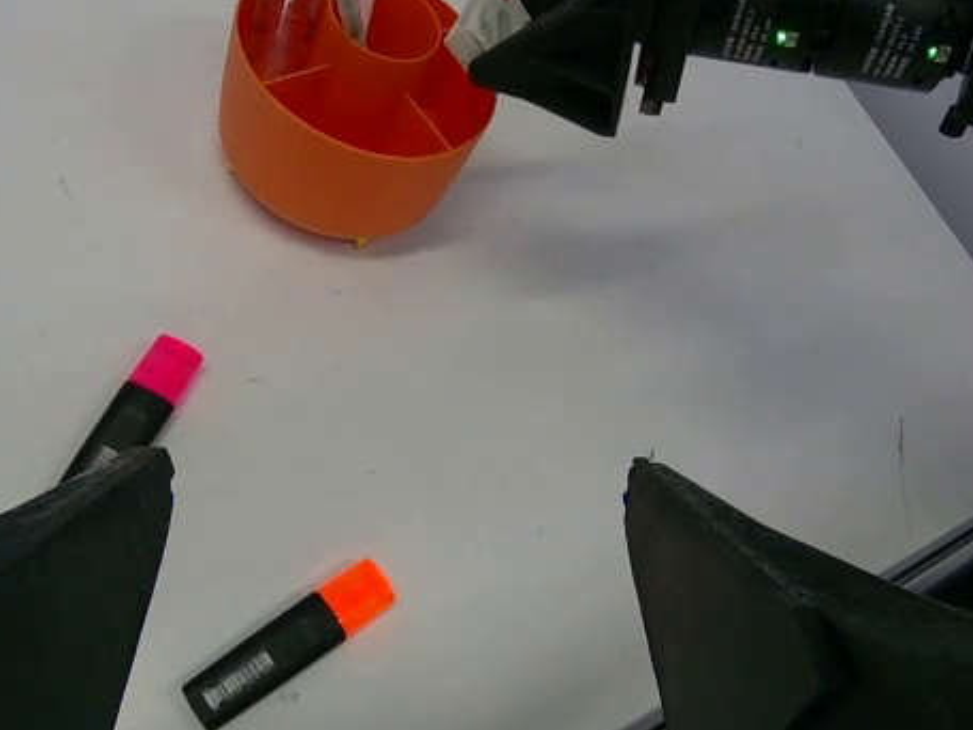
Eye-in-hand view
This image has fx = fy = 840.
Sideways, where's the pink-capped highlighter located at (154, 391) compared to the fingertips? Left by 0.128 m
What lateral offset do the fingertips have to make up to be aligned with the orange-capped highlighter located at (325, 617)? Left by 0.042 m
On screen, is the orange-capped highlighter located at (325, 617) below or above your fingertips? Below
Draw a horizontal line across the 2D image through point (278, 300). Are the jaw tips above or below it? Below
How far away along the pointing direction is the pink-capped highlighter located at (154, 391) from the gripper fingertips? Roughly 0.171 m
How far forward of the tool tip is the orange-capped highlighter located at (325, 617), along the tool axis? Roughly 0.079 m
